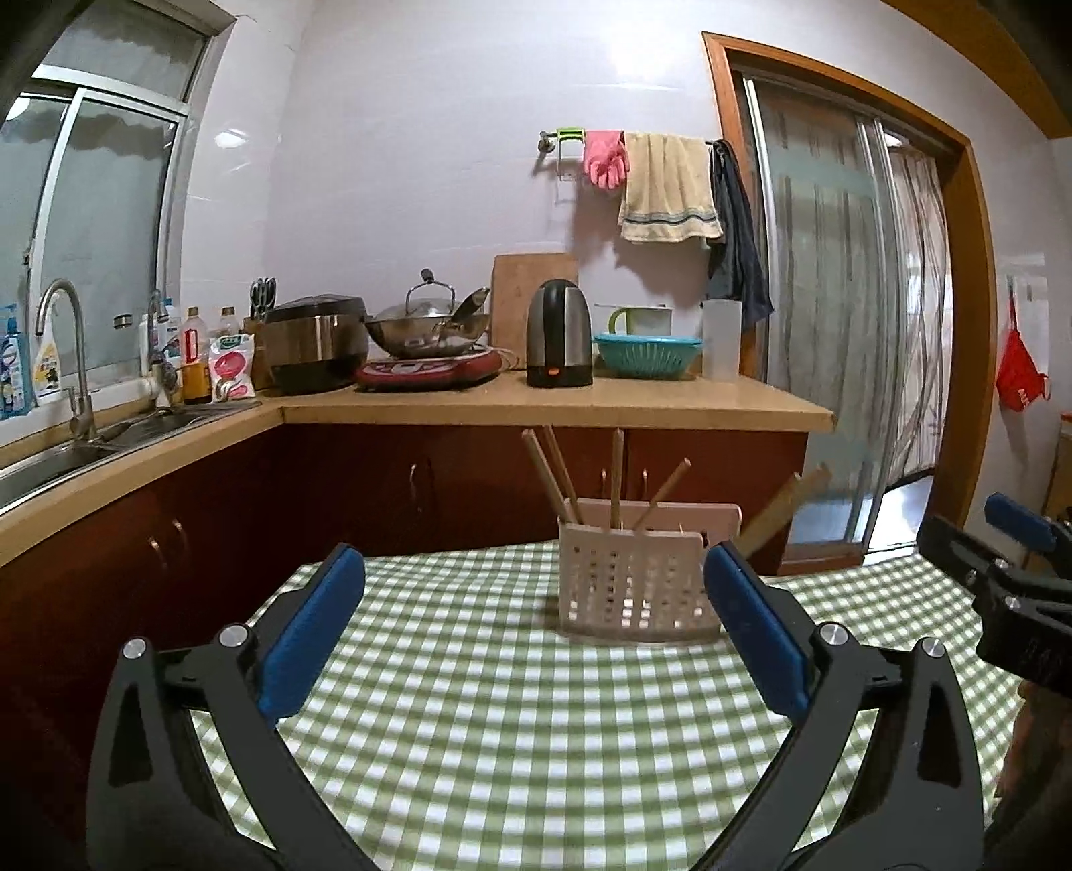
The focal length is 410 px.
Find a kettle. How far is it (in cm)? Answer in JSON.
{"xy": [560, 327], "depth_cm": 82.2}
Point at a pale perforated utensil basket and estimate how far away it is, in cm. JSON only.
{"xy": [627, 585], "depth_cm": 37.4}
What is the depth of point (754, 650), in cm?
8.0
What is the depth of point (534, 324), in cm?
84.2
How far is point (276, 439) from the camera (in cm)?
77.0
